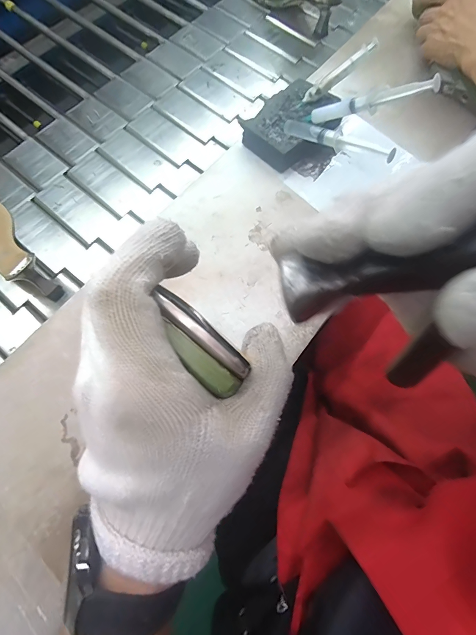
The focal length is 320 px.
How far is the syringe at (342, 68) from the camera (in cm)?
42.7
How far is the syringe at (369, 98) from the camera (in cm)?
37.2
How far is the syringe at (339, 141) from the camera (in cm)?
38.3
